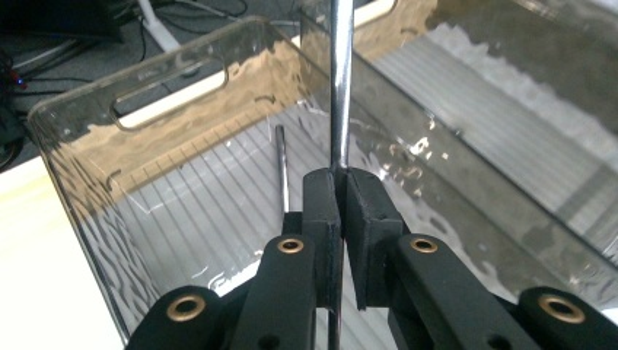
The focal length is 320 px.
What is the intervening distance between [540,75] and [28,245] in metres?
0.41

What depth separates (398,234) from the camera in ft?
0.26

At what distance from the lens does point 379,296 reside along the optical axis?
8.1cm

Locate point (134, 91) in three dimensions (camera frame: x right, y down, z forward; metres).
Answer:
(-0.113, -0.054, 0.204)

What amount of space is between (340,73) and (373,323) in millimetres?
159

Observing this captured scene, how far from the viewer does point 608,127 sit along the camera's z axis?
244mm

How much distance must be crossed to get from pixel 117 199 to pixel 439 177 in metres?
0.22

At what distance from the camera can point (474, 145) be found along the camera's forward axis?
0.26 meters

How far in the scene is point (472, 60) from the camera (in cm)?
30.3

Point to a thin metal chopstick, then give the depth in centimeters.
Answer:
(340, 88), 9.8 centimeters

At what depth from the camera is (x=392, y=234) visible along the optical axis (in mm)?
78

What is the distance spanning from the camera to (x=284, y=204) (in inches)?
9.06

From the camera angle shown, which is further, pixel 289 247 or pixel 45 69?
pixel 45 69

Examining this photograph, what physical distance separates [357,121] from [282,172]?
7.7 cm

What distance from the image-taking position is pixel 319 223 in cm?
7.9

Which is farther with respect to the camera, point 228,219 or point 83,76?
point 83,76

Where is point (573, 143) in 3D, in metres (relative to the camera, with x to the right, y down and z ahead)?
(0.223, -0.027, 0.264)

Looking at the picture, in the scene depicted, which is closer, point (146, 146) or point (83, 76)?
point (146, 146)
